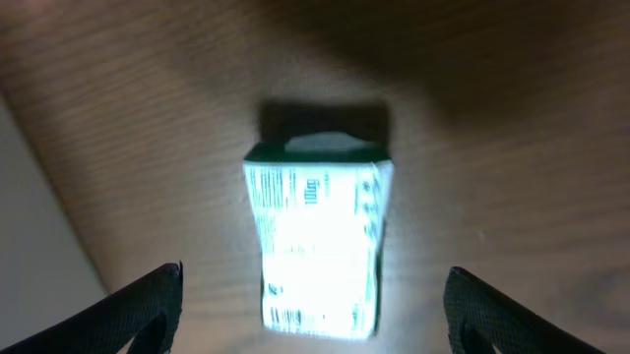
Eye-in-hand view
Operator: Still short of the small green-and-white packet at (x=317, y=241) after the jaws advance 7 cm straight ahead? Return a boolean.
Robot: false
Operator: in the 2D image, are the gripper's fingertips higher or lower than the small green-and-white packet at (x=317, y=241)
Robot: lower
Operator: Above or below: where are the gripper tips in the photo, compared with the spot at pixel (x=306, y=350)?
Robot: above
